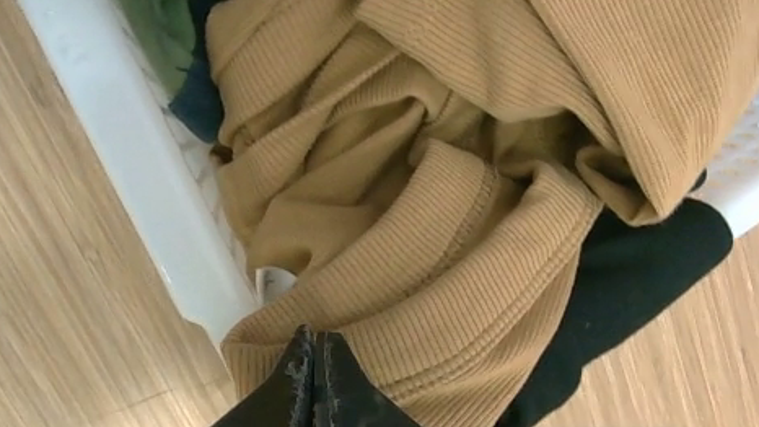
Q1. Out of reach or not: with a 5.3 in straight-line reach from the fingertips, is the white basket at (119,103) out of reach?
A1. No.

Q2. Find the black garment at (640,281) in the image. Is the white basket at (119,103) to the right or left of it?
A2. left

Q3. Which direction on screen, down or up, brings the black garment at (640,281) to the white basket at (119,103)?
A3. up

